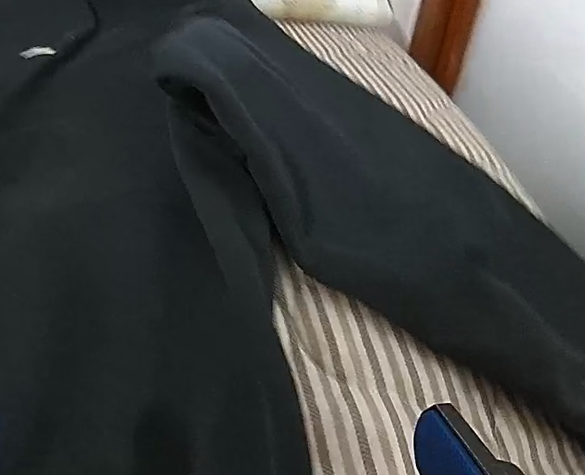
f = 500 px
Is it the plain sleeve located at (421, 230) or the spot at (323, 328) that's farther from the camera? plain sleeve located at (421, 230)
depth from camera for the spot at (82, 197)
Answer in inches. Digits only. 8.4
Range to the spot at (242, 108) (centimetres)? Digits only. 22.8
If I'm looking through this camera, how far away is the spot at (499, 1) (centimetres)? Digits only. 49.3
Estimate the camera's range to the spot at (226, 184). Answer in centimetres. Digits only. 22.4
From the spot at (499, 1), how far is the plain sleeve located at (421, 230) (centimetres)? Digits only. 39.5
